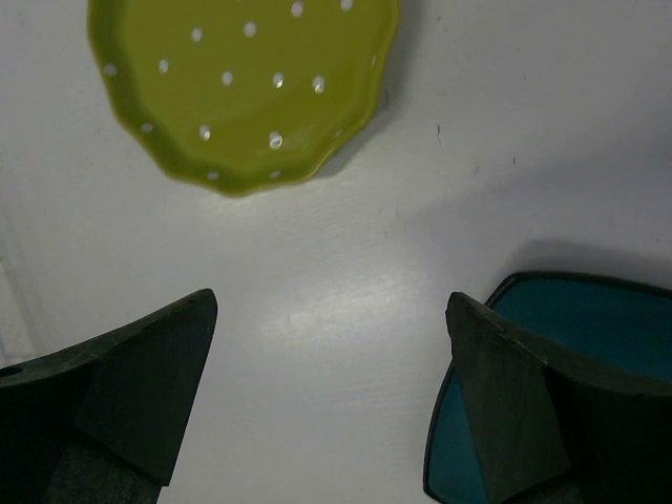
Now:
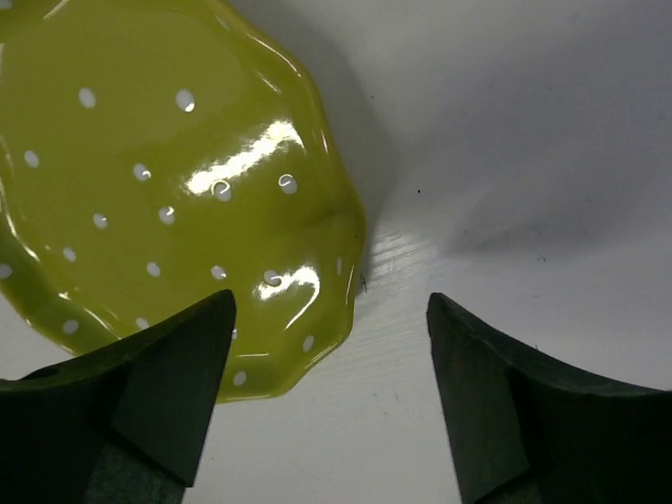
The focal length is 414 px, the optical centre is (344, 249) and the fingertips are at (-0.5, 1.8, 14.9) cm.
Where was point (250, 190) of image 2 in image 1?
[317, 7]
